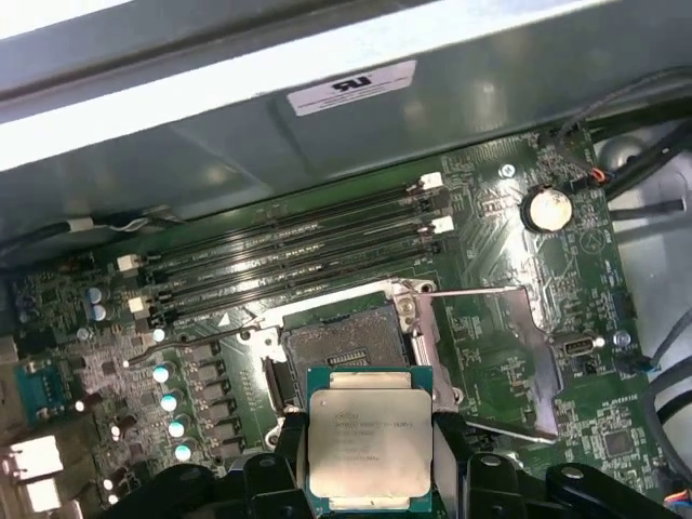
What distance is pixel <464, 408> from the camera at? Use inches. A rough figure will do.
Looks like 8 inches.
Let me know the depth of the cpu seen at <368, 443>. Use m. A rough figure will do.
The cpu seen at <368, 443> sits about 0.15 metres away.
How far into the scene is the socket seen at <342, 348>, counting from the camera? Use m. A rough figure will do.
Somewhere near 0.21 metres.
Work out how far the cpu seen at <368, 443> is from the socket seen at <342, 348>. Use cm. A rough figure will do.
Straight line: 7 centimetres.
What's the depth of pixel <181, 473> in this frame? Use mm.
Somewhere near 106 millimetres.
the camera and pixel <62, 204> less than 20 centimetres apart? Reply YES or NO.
YES
